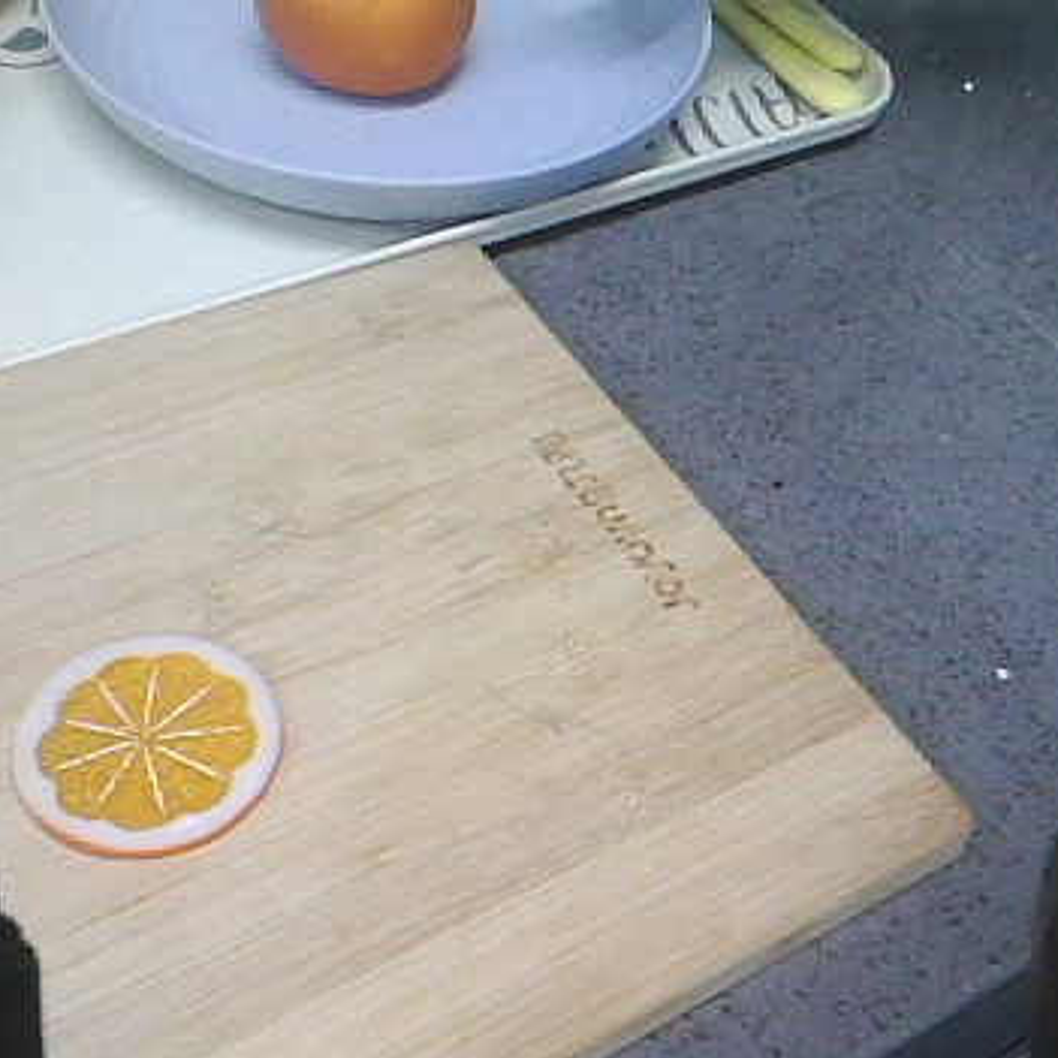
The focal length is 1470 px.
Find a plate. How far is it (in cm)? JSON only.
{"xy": [562, 88], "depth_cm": 53.3}
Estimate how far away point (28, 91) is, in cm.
49.7
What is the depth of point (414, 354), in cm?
41.9
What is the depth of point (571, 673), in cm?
35.4
